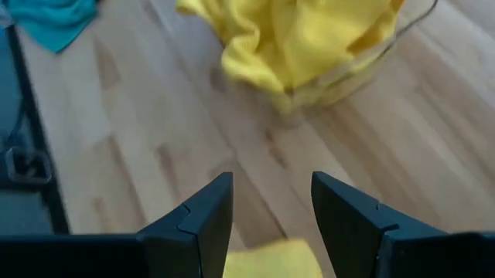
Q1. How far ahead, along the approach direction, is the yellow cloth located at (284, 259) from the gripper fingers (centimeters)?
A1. 9.0 cm

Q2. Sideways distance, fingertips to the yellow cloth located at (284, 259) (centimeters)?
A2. 2.0 cm right

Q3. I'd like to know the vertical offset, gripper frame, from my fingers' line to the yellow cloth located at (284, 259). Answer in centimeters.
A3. 13.8 cm down

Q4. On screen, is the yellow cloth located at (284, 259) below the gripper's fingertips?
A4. yes

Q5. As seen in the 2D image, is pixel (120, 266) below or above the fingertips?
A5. below

